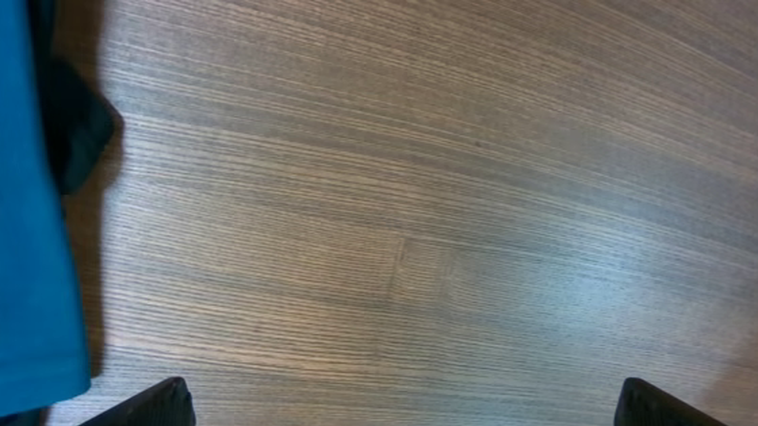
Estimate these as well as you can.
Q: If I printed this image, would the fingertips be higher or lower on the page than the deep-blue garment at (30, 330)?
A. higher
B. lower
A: B
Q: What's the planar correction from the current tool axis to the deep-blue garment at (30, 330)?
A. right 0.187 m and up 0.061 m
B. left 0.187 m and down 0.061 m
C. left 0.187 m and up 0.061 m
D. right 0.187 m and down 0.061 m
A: B
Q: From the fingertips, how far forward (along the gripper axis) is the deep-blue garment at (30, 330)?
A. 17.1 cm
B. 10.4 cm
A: B
